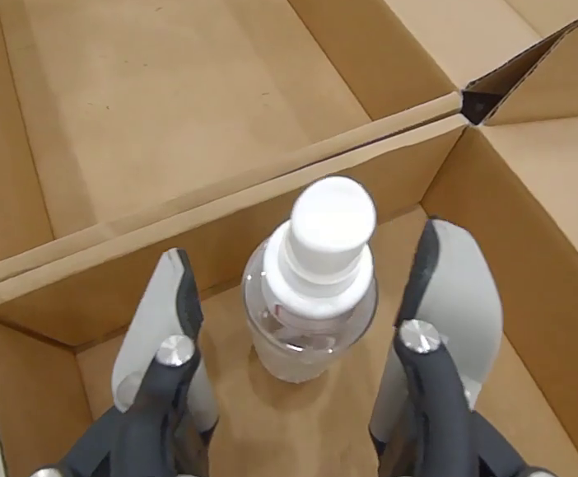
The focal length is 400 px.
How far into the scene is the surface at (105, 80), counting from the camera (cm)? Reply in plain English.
The range from the camera to the surface at (105, 80) is 26.3 centimeters.
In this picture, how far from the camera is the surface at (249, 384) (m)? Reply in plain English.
The depth of the surface at (249, 384) is 0.187 meters.
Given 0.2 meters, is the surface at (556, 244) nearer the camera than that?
Yes.
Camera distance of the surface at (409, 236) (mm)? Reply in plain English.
Along the camera's viewing axis, the surface at (409, 236) is 220 millimeters out.
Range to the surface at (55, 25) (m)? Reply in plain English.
The surface at (55, 25) has a depth from the camera of 0.284 meters.
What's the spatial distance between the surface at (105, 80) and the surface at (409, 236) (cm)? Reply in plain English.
The distance from the surface at (105, 80) to the surface at (409, 236) is 21.7 centimeters.
